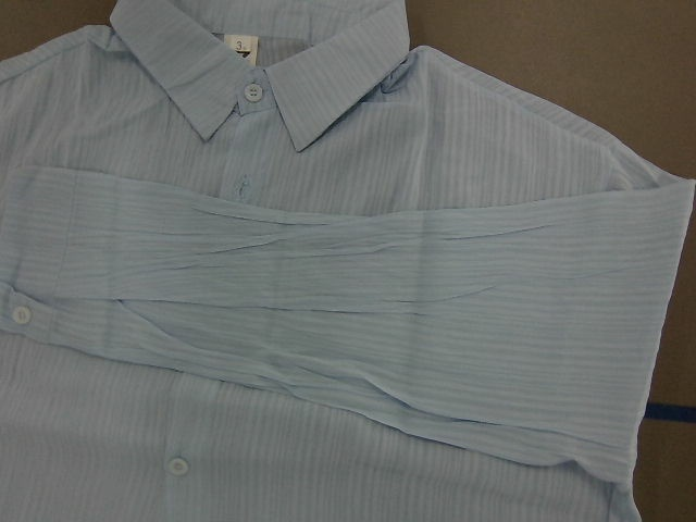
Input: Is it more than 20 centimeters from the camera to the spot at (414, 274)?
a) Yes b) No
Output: a) Yes
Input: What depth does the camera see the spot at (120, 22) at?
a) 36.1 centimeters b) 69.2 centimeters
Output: a) 36.1 centimeters
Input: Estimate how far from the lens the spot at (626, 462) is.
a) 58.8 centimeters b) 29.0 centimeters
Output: b) 29.0 centimeters
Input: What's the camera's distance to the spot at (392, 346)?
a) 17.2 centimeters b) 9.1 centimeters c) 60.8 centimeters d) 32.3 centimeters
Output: d) 32.3 centimeters
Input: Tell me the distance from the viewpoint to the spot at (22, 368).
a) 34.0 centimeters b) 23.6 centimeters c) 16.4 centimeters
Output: a) 34.0 centimeters
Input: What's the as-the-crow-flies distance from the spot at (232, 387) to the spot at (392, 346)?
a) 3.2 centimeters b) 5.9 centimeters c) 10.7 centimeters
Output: c) 10.7 centimeters
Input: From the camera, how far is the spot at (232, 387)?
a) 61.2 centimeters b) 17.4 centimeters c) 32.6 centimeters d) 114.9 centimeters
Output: c) 32.6 centimeters
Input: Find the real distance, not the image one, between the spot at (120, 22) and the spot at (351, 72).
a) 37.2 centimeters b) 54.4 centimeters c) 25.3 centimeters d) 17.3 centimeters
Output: d) 17.3 centimeters
